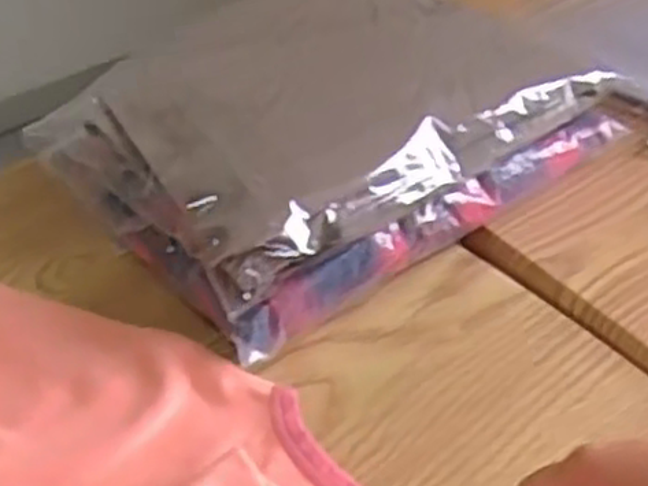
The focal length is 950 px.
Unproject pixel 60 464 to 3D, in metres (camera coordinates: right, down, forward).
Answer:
(-0.128, 0.108, 0.468)

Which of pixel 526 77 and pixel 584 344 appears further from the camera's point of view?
pixel 526 77

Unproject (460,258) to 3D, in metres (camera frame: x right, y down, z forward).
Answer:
(0.080, 0.009, 0.555)

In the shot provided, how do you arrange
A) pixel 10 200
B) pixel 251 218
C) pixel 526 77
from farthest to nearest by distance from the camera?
pixel 10 200
pixel 526 77
pixel 251 218

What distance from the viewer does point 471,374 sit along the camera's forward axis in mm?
491

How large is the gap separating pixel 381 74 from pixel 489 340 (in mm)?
168

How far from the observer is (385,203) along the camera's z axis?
50.1cm

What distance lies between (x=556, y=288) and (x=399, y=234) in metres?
0.09

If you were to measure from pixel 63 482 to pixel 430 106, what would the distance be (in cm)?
27.3

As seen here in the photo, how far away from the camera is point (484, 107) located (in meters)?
0.53

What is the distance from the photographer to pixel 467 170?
20.77 inches

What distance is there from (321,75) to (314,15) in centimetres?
8.6

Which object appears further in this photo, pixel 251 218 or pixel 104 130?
pixel 104 130

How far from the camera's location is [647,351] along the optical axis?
0.49 m

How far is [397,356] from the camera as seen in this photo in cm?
50.6

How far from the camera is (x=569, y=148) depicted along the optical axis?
57.0cm

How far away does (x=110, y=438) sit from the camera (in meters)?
0.48

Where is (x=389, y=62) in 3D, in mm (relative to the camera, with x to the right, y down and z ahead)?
(39, -108, 566)

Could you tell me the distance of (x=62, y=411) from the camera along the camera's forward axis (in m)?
0.49

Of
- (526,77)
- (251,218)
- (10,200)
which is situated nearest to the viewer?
(251,218)

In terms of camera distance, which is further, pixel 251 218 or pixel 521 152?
pixel 521 152

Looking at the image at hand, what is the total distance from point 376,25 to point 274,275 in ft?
0.69

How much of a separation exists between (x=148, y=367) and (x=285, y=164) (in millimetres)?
129
